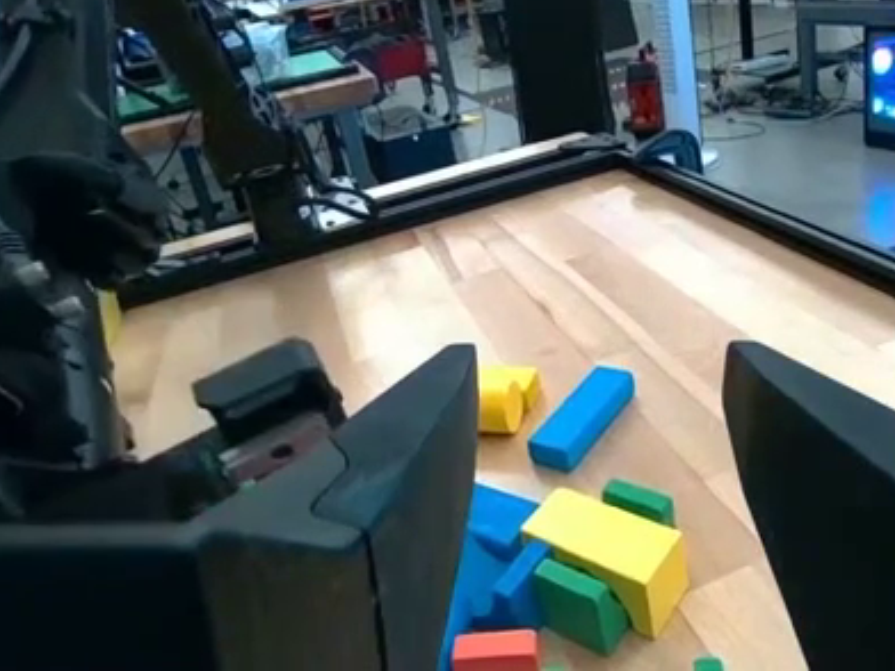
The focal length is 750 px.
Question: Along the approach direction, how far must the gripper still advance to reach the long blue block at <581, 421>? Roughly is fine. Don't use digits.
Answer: twenty-four centimetres

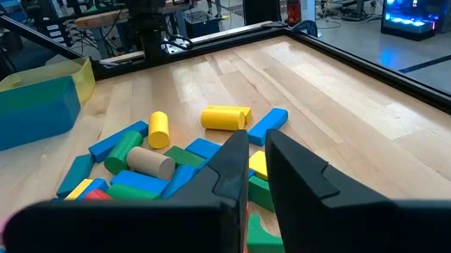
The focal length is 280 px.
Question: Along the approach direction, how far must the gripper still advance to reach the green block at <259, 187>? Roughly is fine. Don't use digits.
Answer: thirteen centimetres

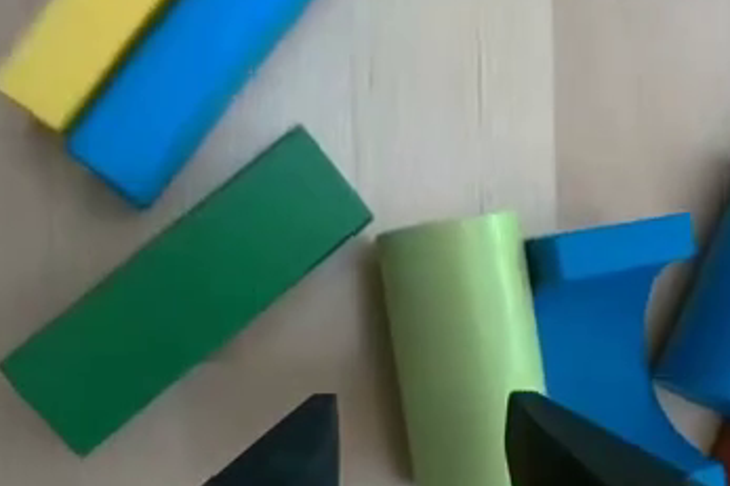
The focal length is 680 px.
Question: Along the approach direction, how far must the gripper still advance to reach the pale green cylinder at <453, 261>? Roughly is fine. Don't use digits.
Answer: three centimetres

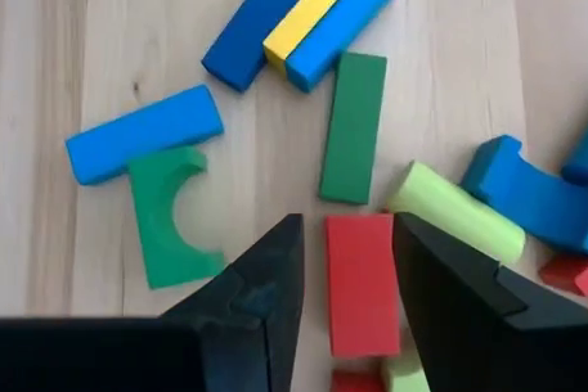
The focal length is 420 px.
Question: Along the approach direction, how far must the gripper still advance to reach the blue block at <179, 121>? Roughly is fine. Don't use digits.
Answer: ten centimetres

